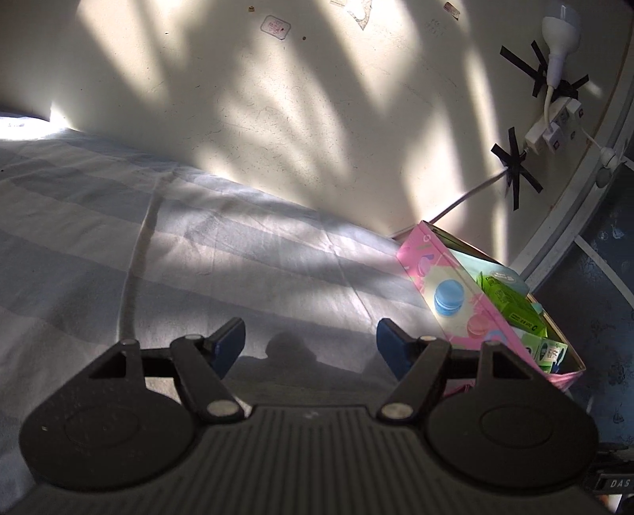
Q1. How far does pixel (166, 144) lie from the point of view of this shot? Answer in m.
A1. Somewhere near 0.346 m.

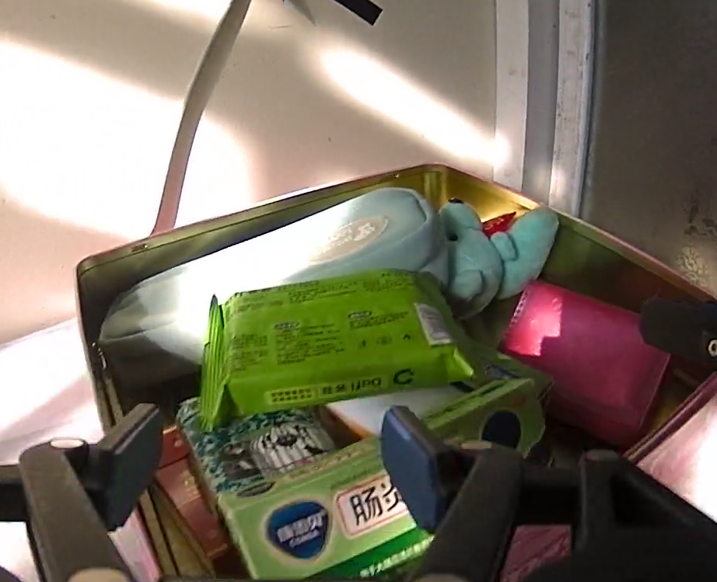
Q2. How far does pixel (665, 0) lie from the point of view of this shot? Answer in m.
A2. Somewhere near 0.419 m.

